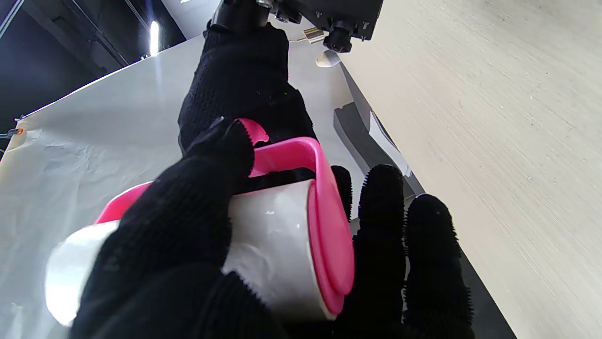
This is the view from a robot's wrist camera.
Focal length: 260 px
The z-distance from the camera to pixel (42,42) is 3.077 m.
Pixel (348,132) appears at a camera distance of 0.751 m.
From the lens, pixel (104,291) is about 0.049 m away.
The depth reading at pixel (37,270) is 0.605 m.
